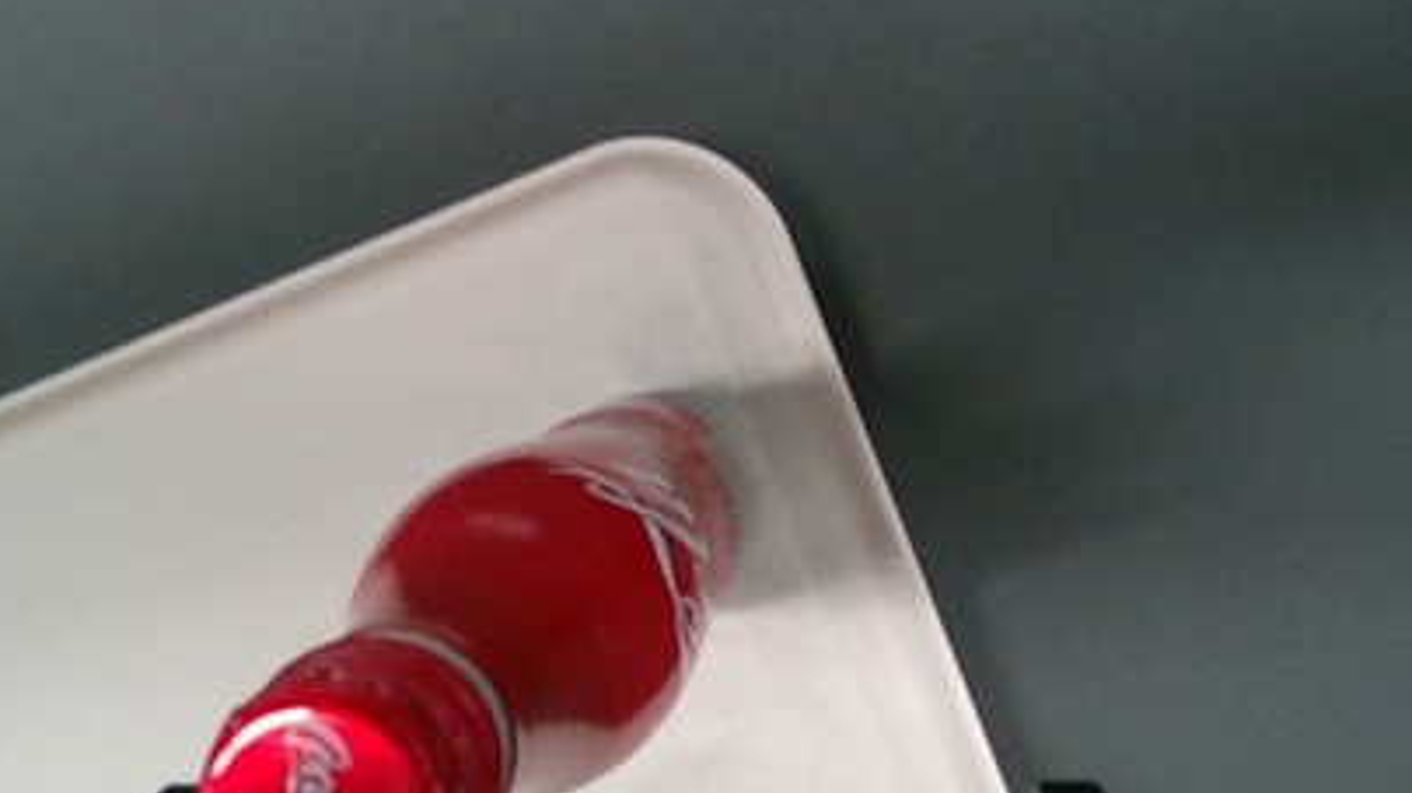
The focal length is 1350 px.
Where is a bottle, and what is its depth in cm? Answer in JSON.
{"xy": [529, 606], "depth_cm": 16.9}
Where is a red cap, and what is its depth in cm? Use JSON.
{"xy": [358, 780], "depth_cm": 12.7}
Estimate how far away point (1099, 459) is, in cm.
29.9
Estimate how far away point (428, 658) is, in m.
0.139
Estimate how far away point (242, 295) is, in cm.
31.2
